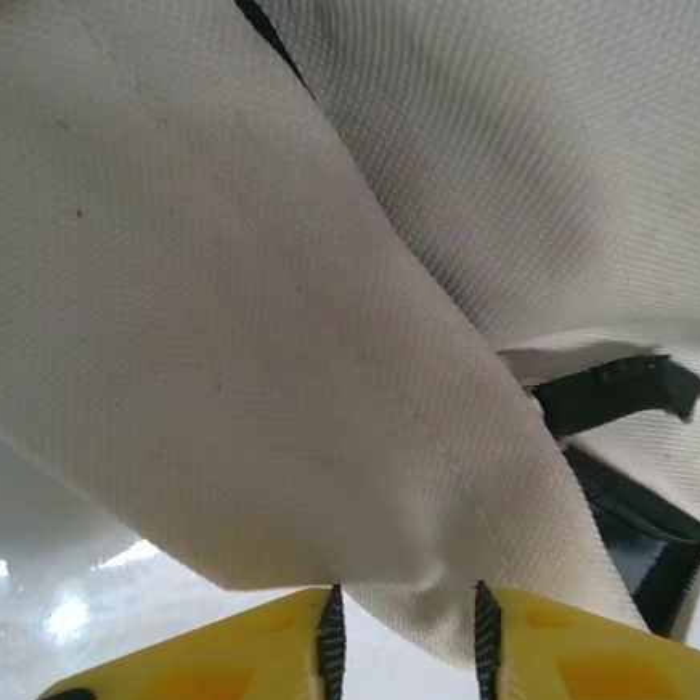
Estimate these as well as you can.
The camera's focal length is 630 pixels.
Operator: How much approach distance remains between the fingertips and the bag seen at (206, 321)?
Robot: 11mm
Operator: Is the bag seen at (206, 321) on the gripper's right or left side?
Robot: left
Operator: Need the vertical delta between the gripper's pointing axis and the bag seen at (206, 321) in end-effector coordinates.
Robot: up: 42mm
